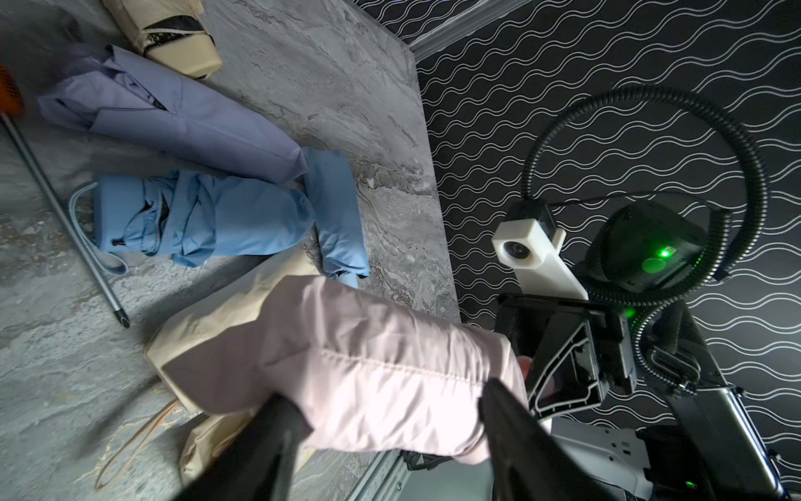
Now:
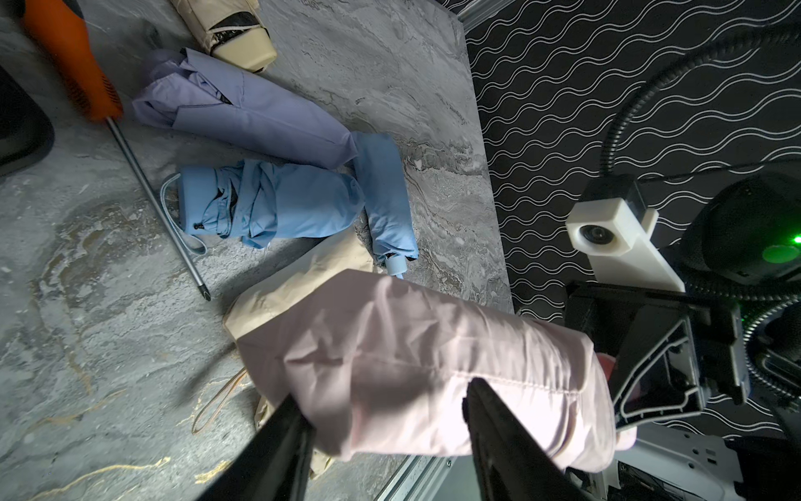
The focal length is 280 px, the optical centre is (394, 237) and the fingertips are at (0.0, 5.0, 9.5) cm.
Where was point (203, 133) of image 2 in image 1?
[129, 139]
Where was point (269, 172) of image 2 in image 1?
[209, 184]
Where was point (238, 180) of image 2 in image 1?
[171, 192]
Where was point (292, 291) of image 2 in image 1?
[230, 314]
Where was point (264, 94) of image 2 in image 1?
[205, 102]
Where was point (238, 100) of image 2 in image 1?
[174, 106]
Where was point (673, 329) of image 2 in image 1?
[576, 331]
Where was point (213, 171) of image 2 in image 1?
[140, 181]
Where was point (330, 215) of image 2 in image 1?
[276, 231]
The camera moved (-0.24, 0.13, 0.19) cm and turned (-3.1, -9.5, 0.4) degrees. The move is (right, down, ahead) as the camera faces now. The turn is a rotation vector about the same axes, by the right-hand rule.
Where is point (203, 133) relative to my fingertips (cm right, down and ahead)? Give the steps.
Match in image 1: (129, 139)
Lens distortion: small
Without the rotation = (129, 139) rotated by (3.1, 9.5, -0.4) degrees = (201, 137)
Parallax in y = 137 - 133 = 4 px, too small to triangulate
Depth ≈ 23.9 cm
Right of the camera ≈ -16.3 cm
Down from the camera ≈ -8.3 cm
Offset = (right, down, depth) - fingertips = (-16.3, -8.3, 23.9) - (0.0, 5.0, 9.5) = (-16.3, -13.3, 14.4) cm
Is that point where the fingertips would close? no
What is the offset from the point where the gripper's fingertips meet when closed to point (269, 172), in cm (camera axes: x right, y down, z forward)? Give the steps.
Match in image 1: (209, 184)
Lens distortion: small
Without the rotation = (209, 184) rotated by (3.1, 9.5, -0.4) degrees = (268, 175)
Parallax in y = 175 - 172 = 3 px, too small to triangulate
Depth ≈ 25.0 cm
Right of the camera ≈ -11.1 cm
Down from the camera ≈ -5.4 cm
Offset = (right, down, depth) - fingertips = (-11.1, -5.4, 25.0) - (0.0, 5.0, 9.5) = (-11.1, -10.4, 15.5) cm
Is that point where the fingertips would close? no
